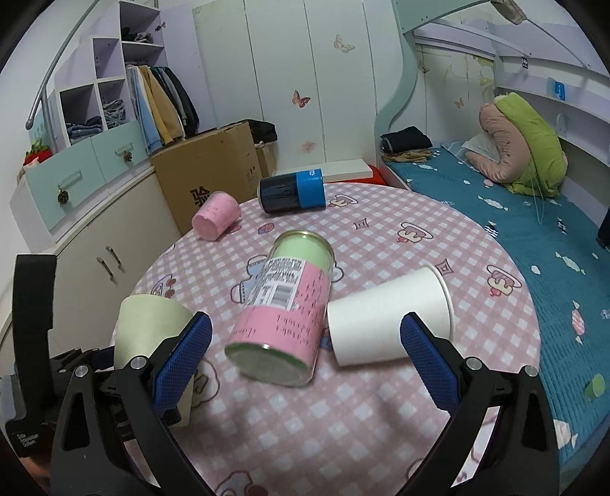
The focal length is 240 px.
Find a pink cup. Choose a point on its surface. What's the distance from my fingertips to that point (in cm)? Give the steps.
Where the fingertips would meet: pixel (306, 313), depth: about 12.9 cm
Pink cup: pixel (215, 219), depth: about 36.5 cm
Ahead = object depth - fingertip depth = 36.5 - 12.9 = 23.6 cm
Right of the fingertips: about -14.6 cm
Down from the fingertips: about -8.4 cm
Total distance = sqrt(ahead^2 + right^2 + down^2) = sqrt(23.6^2 + (-14.6)^2 + (-8.4)^2) = 29.0 cm
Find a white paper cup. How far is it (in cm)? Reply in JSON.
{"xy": [389, 317], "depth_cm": 15.1}
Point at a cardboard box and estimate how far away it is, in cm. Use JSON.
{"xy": [210, 172], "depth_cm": 96.7}
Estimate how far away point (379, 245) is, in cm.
30.4
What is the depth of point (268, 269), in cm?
19.8
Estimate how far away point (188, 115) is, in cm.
122.9
